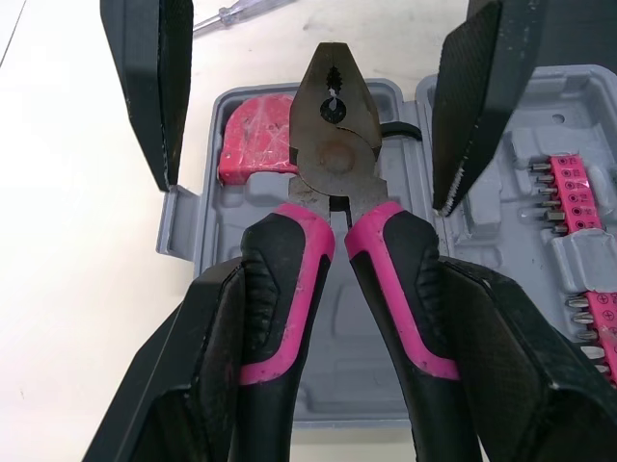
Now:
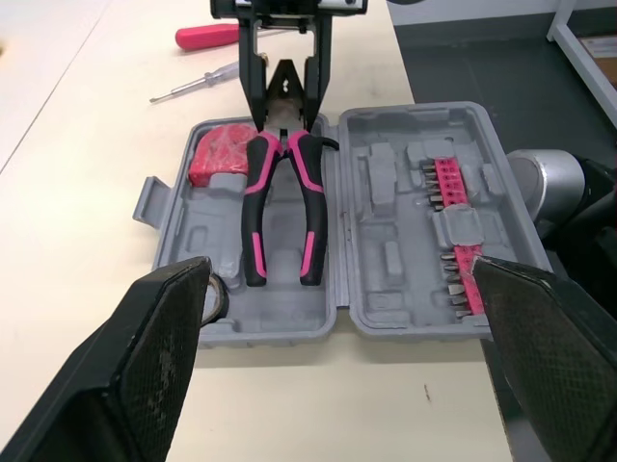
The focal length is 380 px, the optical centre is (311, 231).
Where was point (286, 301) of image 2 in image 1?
[367, 361]
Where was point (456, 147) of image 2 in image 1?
[574, 134]
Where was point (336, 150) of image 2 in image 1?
[418, 140]
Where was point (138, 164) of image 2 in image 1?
hidden
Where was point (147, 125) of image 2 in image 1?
hidden
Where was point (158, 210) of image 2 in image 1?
[187, 233]
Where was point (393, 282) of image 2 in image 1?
hidden
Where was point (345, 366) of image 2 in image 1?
hidden
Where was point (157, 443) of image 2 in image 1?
on the gripper
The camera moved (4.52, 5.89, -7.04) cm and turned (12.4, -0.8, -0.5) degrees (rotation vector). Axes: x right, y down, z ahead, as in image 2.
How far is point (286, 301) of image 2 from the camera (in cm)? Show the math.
Same point in image 1: (367, 361)
Lens distortion: small
Without the rotation = (367, 361) rotated by (-12.4, 0.8, 0.5) degrees = (377, 463)
Shift in y = 463 − 301 = 162 px
Pixels from centre = 463 − 231 = 232 px
Depth = (focal length × move down − pixels from centre × move ahead) / shift = (380 × 5.89 − 232 × (-7.04)) / 162 = (2238.2 − (-1633.28)) / 162 = 3871.48 / 162 = 23.9 cm
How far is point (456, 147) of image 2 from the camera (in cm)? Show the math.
Same point in image 1: (574, 134)
Lens distortion: small
Without the rotation = (574, 134) rotated by (-12.4, 0.8, 0.5) degrees = (574, 220)
Shift in x = 574 − 456 = 118 px
Pixels from centre = 574 − 311 = 263 px
Depth = (focal length × move right − pixels from centre × move ahead) / shift = (380 × 4.52 − 263 × (-7.04)) / 118 = (1717.6 − (-1851.52)) / 118 = 3569.12 / 118 = 30.2 cm
